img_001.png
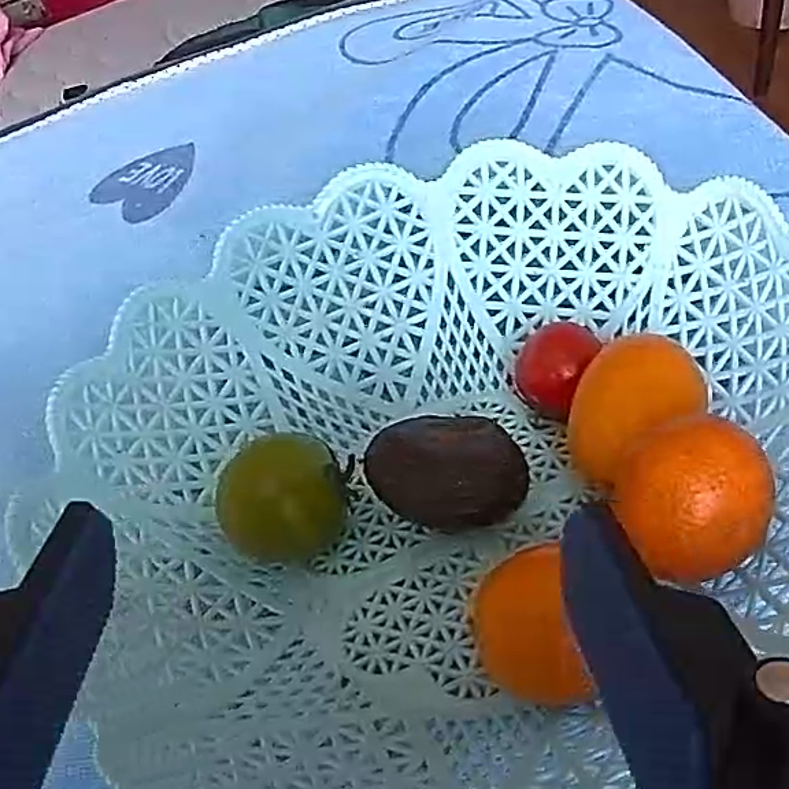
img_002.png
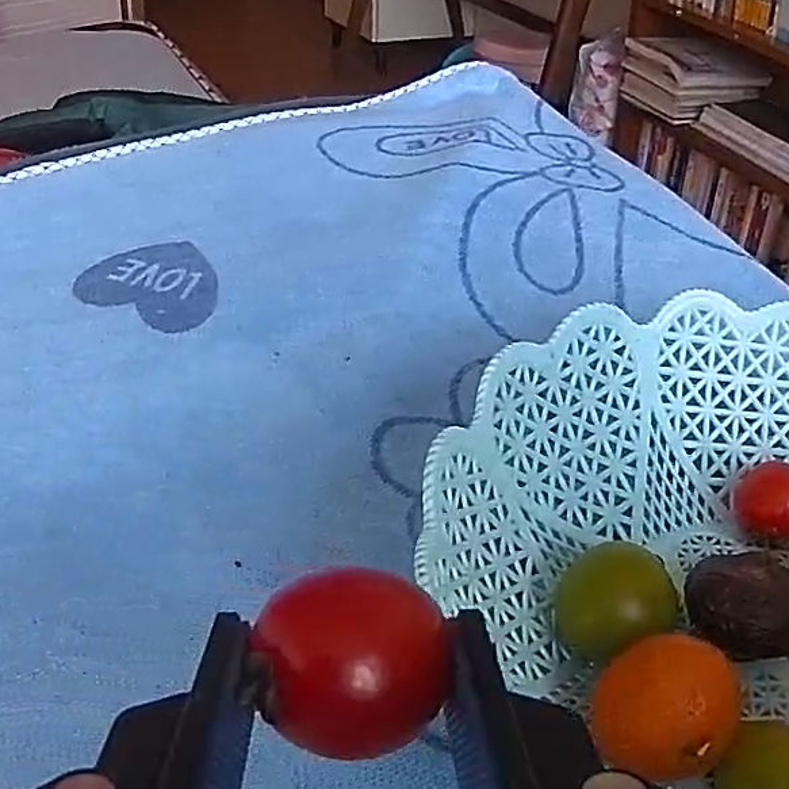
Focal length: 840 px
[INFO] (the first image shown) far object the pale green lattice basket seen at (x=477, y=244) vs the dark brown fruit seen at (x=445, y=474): pale green lattice basket
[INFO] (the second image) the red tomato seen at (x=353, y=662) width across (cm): 2.6
